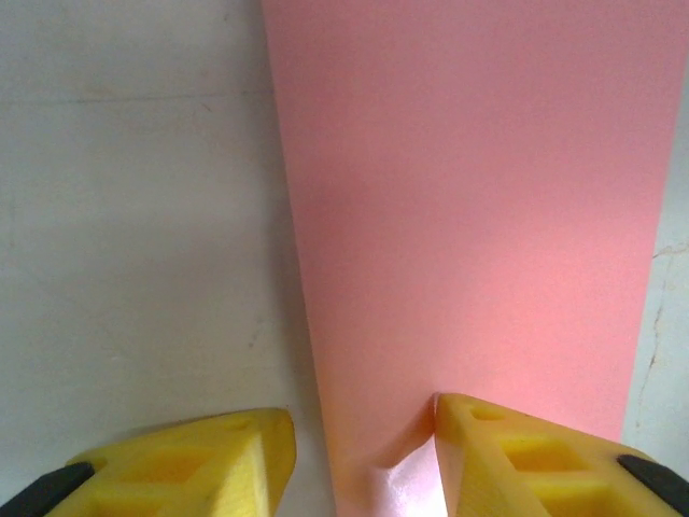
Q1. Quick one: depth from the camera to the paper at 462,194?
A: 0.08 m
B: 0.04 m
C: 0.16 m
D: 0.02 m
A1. A

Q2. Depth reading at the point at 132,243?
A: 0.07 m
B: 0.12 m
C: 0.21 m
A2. A

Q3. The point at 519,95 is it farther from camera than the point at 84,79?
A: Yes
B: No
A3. A

